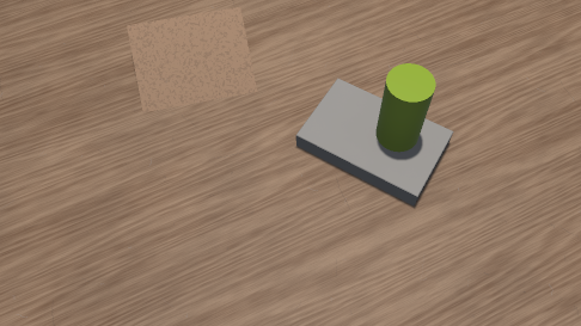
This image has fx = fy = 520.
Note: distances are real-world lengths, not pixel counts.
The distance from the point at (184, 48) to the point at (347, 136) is 14.8 centimeters.
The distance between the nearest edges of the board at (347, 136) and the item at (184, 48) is 5.3 centimeters.
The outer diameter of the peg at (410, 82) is 3.1 centimeters.
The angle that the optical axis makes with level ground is 60°.
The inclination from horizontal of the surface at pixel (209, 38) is 27°.
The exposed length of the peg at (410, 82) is 5.8 centimeters.
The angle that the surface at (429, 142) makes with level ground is 0°.
